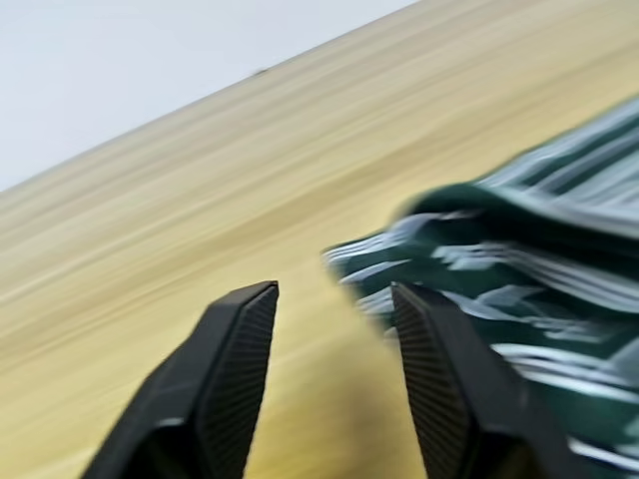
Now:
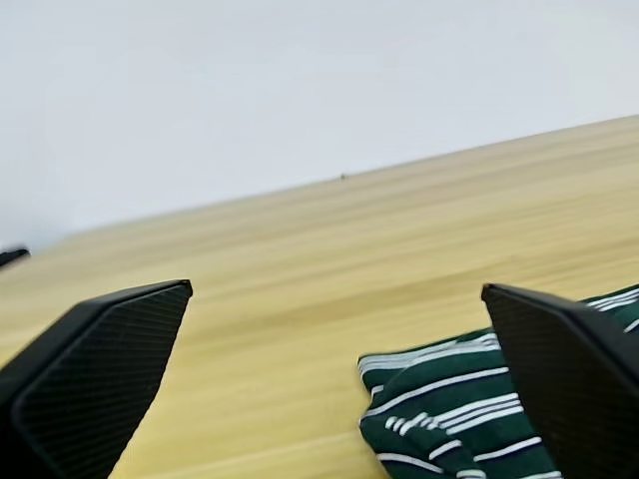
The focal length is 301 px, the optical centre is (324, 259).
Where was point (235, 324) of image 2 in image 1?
[178, 258]
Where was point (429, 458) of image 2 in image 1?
moved
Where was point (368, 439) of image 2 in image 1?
moved
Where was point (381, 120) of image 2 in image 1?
out of view
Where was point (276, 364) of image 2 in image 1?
[235, 288]
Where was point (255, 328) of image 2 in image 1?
[202, 257]
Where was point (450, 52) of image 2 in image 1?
out of view
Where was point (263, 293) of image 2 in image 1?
[203, 217]
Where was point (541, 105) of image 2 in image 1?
out of view
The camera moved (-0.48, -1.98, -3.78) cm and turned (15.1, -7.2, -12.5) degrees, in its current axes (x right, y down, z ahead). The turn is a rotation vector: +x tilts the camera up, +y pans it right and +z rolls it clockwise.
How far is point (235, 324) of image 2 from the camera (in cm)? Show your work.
Same point in image 1: (178, 258)
Lens distortion: small
Without the rotation = (178, 258) rotated by (-15.1, 7.2, 12.5) degrees = (215, 309)
Disparity in x = 215 - 235 = -20 px
Pixels from centre = 215 - 324 = -109 px
Depth = (focal length × move right - pixels from centre × move ahead) / disparity = (301 × (-0.48) - (-109) × (-3.78)) / (-20) = (-144.48 - 412.02) / (-20) = -556.5 / (-20) = 27.8 cm
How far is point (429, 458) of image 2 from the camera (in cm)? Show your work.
Same point in image 1: it moved, so can't triangulate
Estimated depth ≈ 14.6 cm
